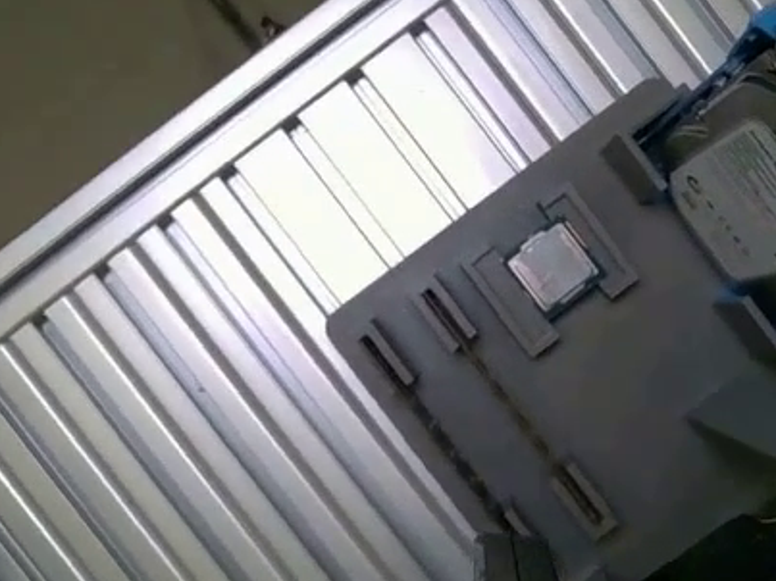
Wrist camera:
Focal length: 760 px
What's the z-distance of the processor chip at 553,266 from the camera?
about 35.7 cm

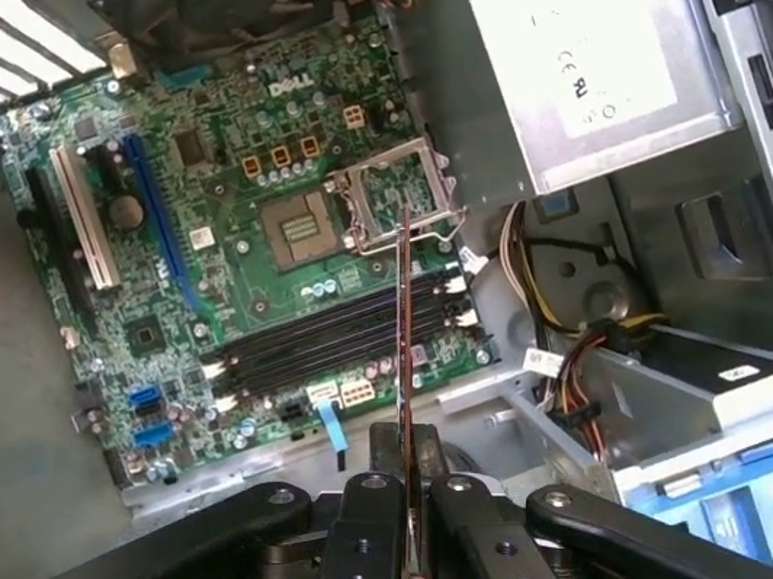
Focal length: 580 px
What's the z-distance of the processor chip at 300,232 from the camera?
about 34.8 cm

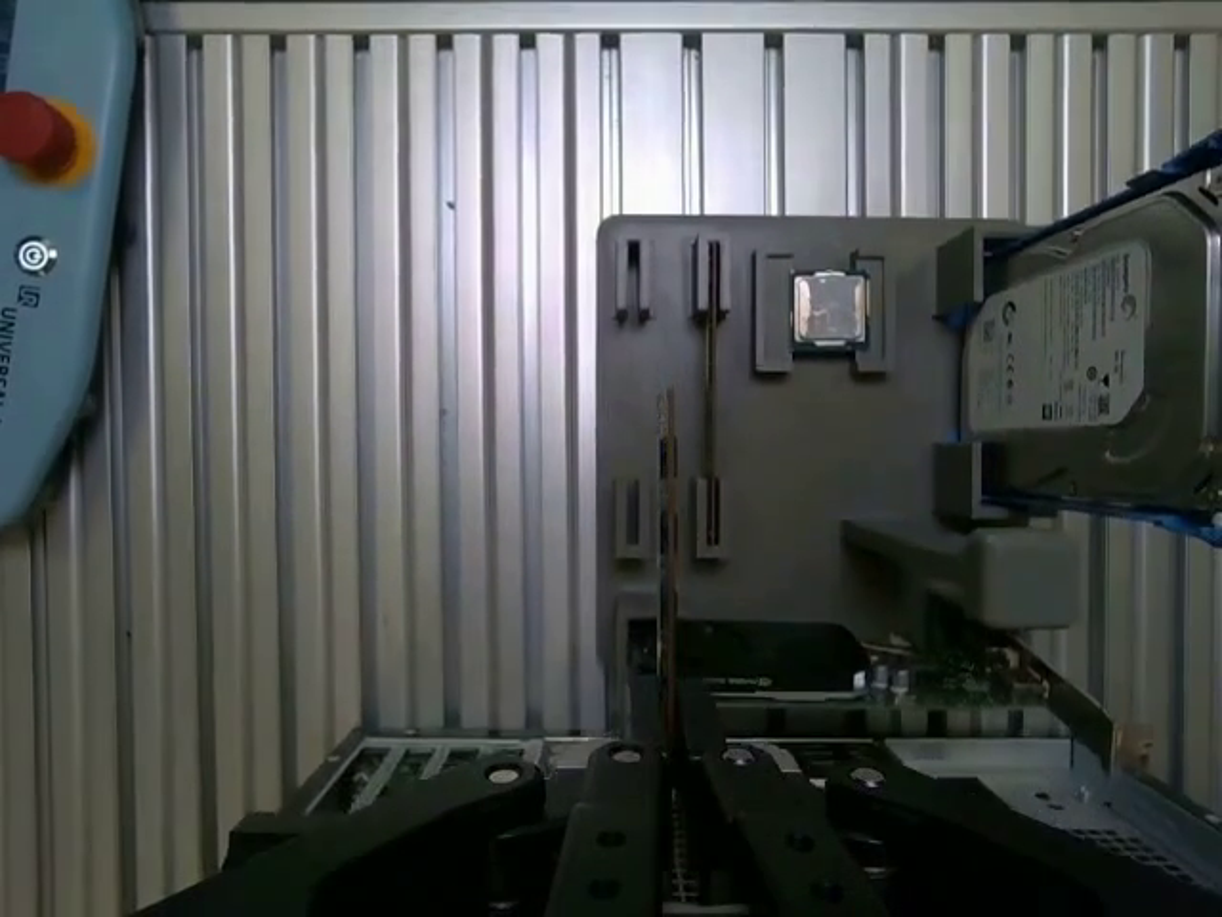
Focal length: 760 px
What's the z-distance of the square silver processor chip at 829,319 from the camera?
about 34.2 cm

